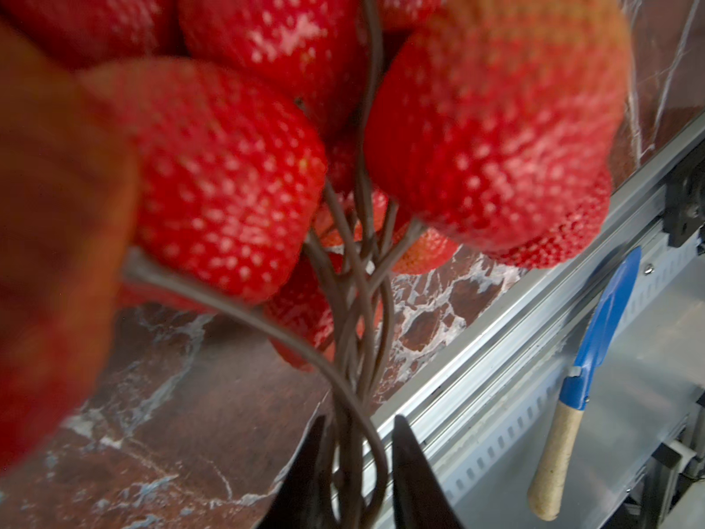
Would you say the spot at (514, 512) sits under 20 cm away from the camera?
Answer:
nope
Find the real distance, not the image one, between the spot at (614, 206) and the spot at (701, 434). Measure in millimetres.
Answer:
658 mm
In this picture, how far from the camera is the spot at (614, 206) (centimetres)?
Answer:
20.1 cm
